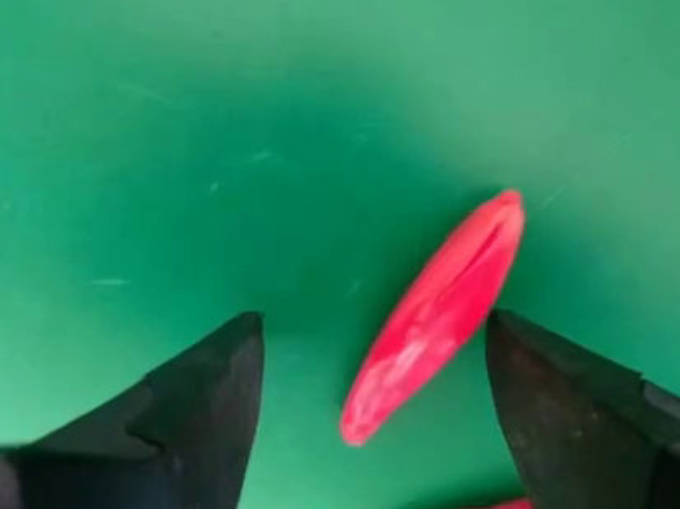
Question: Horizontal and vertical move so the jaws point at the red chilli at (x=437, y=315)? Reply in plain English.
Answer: The planar move that aligns the end effector with the red chilli at (x=437, y=315) is 1.2 centimeters to the right and 0.3 centimeters up.

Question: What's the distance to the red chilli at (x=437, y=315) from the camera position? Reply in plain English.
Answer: From where the picture was taken, the red chilli at (x=437, y=315) is about 10.9 centimeters away.

